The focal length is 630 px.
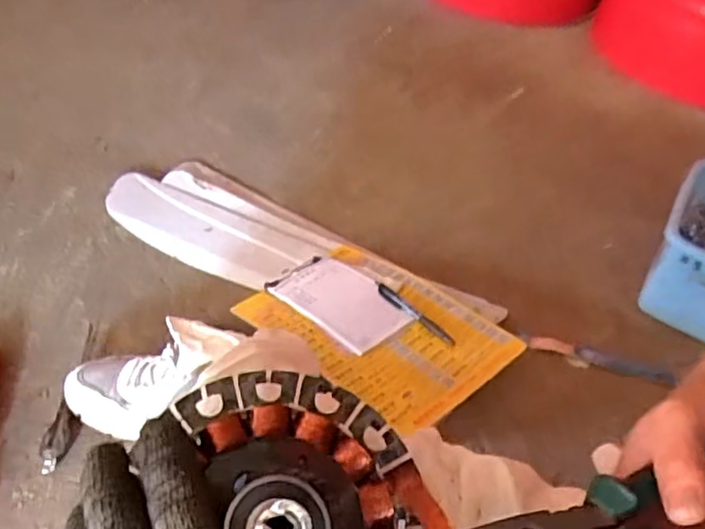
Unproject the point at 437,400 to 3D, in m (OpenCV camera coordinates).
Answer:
(0.091, 0.147, 0.690)

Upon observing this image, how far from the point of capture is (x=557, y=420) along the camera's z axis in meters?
0.810

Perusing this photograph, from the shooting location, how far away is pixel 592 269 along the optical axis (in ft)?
3.471

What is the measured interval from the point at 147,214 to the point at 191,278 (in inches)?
5.35

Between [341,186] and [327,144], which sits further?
[327,144]

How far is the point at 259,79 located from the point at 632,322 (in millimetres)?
852

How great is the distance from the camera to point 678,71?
1483mm

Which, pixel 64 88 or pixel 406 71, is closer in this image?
pixel 64 88

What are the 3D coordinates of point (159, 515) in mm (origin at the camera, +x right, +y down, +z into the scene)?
(-72, 93, 232)

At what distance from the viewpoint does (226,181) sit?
1.067 m

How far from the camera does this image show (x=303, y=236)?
997 mm

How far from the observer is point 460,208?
1.050 metres

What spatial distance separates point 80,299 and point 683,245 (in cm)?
84.1

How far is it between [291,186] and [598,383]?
1.873 feet

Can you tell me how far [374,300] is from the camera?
81.0 cm

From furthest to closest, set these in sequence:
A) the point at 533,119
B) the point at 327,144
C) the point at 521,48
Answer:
the point at 521,48 > the point at 533,119 > the point at 327,144

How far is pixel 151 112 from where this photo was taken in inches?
44.82

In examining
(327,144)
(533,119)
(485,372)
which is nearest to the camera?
(485,372)

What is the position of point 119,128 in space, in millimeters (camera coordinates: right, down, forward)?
(-412, -241, 1104)

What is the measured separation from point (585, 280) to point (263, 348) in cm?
77.7

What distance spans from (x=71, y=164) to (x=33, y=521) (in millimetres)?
600

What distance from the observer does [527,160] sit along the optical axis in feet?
3.974
